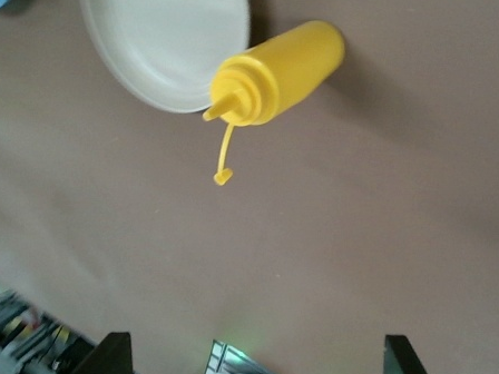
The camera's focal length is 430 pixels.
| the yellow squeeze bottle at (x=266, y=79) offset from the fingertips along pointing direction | 108 mm |
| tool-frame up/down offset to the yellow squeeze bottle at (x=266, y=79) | 113 mm up |
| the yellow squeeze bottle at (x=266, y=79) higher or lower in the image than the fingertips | higher |
